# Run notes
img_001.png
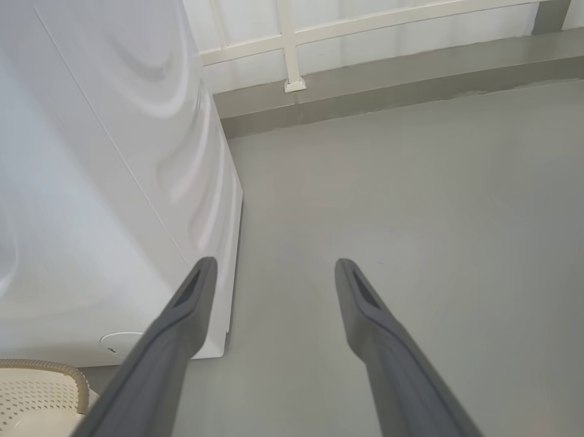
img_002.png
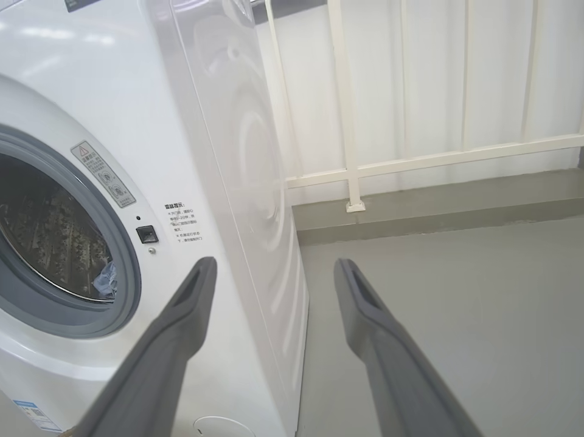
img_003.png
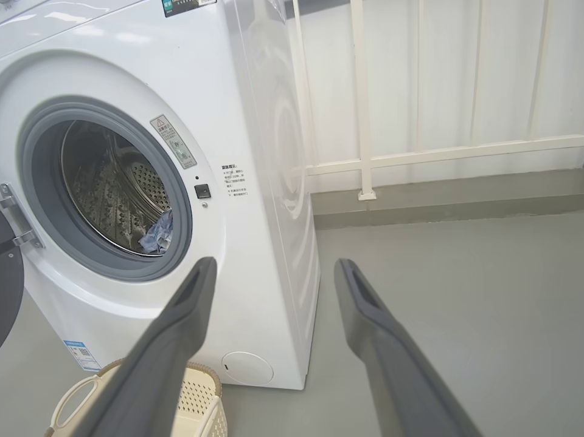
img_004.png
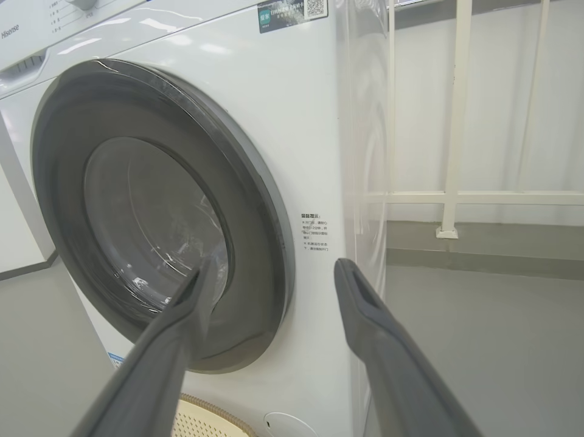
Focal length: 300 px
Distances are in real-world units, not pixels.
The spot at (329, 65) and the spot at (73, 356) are 43.3 inches apart.
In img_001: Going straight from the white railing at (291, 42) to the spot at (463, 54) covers 23.5 inches.
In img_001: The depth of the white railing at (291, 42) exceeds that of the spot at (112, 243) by 29.5 inches.
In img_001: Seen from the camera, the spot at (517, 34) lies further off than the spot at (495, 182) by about 18.4 inches.
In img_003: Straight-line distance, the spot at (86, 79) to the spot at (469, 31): 49.6 inches.
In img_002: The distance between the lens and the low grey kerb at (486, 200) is 45.3 inches.
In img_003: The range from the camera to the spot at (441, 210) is 47.7 inches.
